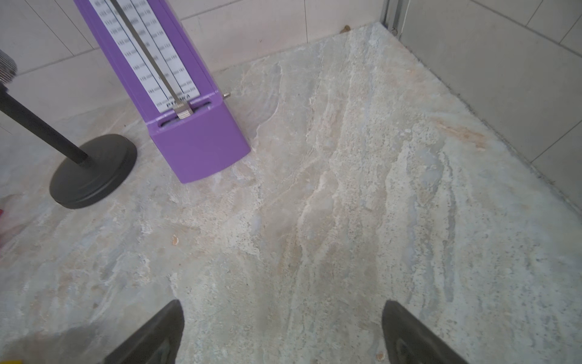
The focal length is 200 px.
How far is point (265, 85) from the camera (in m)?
0.329
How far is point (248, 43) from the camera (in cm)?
37.4
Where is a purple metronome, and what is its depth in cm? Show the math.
Pixel: (152, 56)
Endpoints: (129, 95), (199, 56)
Apparent size = √((199 - 129)² + (95 - 56)²) = 80 px
Real size ≈ 7.5 cm
Depth = focal length × real size / apparent size = 200 × 7.5 / 80 = 18.8 cm
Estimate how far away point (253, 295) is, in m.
0.176
